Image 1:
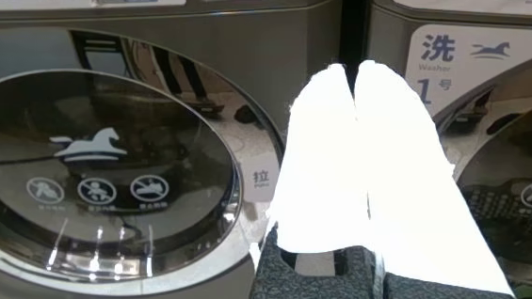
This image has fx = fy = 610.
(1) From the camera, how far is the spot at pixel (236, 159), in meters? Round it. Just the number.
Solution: 0.85
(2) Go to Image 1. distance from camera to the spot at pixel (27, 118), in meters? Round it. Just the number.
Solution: 0.80
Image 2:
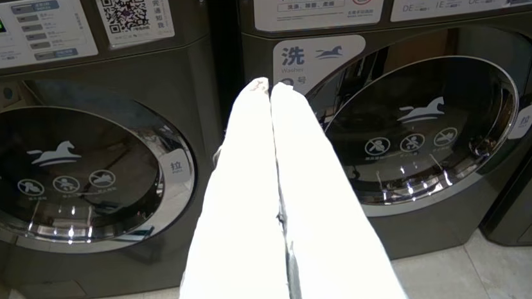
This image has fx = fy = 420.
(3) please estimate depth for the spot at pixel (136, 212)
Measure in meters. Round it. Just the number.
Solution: 0.96
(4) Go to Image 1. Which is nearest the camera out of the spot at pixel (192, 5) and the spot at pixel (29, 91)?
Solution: spot at pixel (192, 5)
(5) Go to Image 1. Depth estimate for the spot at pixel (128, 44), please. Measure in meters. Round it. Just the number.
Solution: 0.70
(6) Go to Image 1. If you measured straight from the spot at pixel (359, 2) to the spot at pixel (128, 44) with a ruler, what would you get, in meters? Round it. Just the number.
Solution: 0.28
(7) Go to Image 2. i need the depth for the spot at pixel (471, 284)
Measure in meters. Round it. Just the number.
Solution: 1.28
